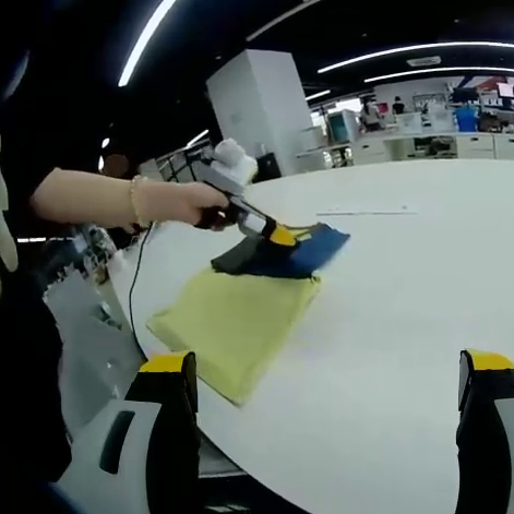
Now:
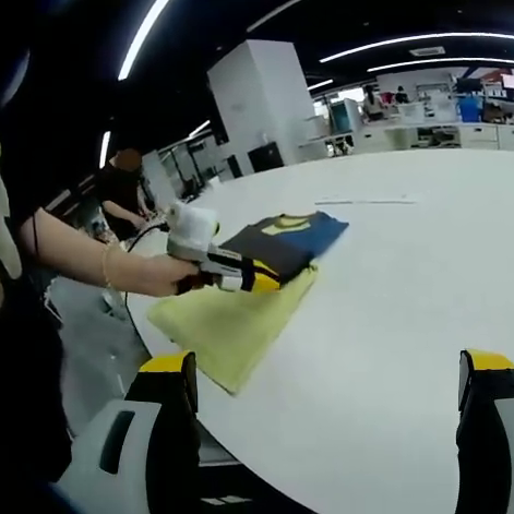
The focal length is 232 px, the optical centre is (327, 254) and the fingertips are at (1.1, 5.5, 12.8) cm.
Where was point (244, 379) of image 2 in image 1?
[249, 390]
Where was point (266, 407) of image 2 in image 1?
[272, 418]
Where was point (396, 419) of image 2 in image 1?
[401, 426]
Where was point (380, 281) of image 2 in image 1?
[383, 291]
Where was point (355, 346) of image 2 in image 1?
[360, 355]
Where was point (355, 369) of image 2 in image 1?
[360, 378]
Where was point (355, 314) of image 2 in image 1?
[359, 324]
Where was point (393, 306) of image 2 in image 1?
[397, 315]
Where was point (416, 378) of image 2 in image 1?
[420, 384]
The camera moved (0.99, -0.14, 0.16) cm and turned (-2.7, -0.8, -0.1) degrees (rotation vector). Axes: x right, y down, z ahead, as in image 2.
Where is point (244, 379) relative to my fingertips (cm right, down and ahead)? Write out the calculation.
Same point in image 1: (249, 390)
Lens distortion: large, but it has little effect on this depth
With the camera's turn undone = (249, 390) rotated by (2.7, 0.8, 0.1) degrees = (254, 375)
Parallax in x = 254 - 244 = 10 px
Pixels from centre = 254 - 327 = -73 px
Depth = (focal length * move right - pixels from centre * move ahead) / parallax = (232 * 0.99 - (-73) * 0.16) / 10 = (229.68 - (-11.68)) / 10 = 241.36 / 10 = 24.1 cm
Right of the camera: about -10.3 cm
Down from the camera: about 15.4 cm
Offset = (right, down, depth) - fingertips = (-10.3, 15.4, 24.1) - (1.1, 5.5, 12.8) = (-11.4, 9.9, 11.3) cm
Is that point where the fingertips would close? no
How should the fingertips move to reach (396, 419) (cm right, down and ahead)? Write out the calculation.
Same point in image 1: (401, 426)
Lens distortion: too large to triangulate
Estimated depth: about 16.3 cm
Right of the camera: about 6.2 cm
Down from the camera: about 15.0 cm
Offset = (right, down, depth) - fingertips = (6.2, 15.0, 16.3) - (1.1, 5.5, 12.8) = (5.1, 9.5, 3.5) cm
Is that point where the fingertips would close? no
